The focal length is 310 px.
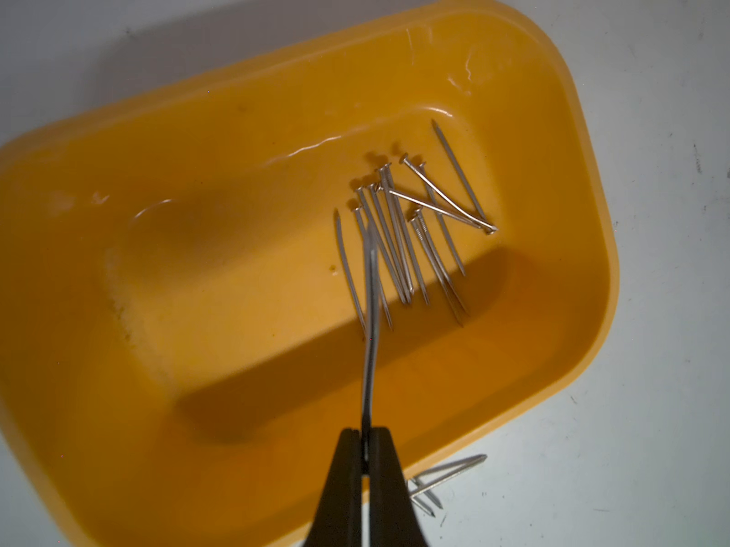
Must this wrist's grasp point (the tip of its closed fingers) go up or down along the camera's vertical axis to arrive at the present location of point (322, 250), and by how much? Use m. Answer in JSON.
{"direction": "up", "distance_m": 0.061}

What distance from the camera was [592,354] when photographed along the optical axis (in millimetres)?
143

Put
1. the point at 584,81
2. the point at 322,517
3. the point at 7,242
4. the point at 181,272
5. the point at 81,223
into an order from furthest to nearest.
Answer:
1. the point at 584,81
2. the point at 181,272
3. the point at 81,223
4. the point at 7,242
5. the point at 322,517

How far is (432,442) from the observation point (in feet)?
0.453

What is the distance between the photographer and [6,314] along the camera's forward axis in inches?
4.45

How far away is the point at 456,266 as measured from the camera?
0.195 meters

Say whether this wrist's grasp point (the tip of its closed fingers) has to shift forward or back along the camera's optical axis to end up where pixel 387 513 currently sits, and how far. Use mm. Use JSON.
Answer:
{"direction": "back", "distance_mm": 33}

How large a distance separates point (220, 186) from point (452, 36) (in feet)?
0.430

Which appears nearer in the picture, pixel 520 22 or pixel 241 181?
pixel 520 22

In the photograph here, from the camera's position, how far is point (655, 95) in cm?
21.3

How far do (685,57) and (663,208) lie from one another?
0.102 m

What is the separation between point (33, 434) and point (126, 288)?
7.0 centimetres

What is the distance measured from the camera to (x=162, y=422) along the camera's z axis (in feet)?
0.555

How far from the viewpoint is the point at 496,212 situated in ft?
0.634

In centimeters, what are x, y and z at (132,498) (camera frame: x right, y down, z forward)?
(-9.7, 8.8, 13.2)

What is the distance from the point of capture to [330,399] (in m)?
0.187

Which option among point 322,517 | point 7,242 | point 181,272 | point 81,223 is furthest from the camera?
point 181,272

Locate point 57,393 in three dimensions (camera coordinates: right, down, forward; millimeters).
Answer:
(-120, 44, 123)

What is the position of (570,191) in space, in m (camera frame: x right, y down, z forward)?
(0.097, -0.036, 0.143)

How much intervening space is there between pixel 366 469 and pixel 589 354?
0.121m

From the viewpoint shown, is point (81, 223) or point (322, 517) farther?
point (81, 223)

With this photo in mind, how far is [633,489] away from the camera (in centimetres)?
24.0

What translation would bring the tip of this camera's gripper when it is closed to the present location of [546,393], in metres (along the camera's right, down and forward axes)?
(0.082, 0.003, 0.044)

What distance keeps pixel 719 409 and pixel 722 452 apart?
0.037 meters

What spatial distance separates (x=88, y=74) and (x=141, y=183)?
0.064m

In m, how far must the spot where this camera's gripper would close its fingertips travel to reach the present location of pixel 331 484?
0.026
